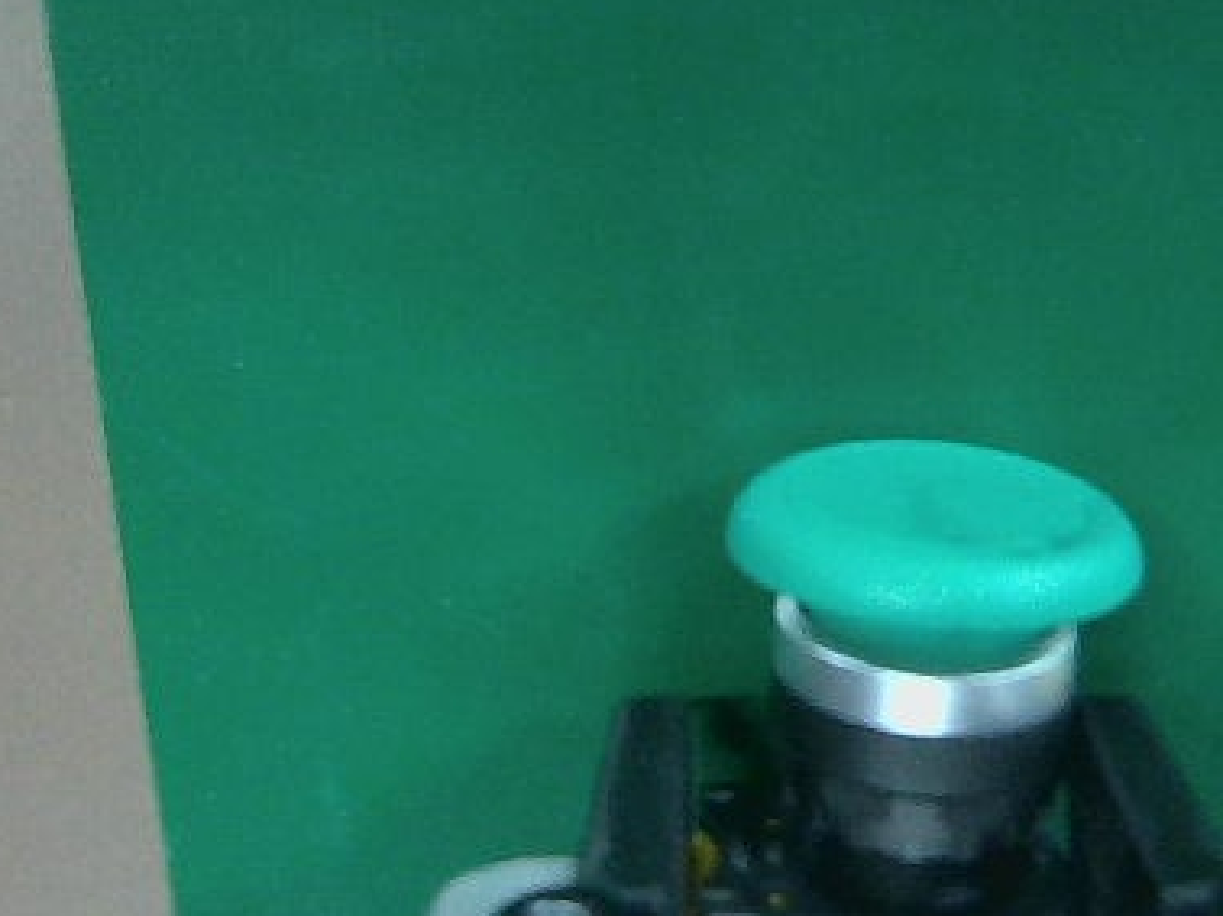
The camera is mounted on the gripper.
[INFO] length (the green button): 4.0 centimeters
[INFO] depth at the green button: 14.0 centimeters
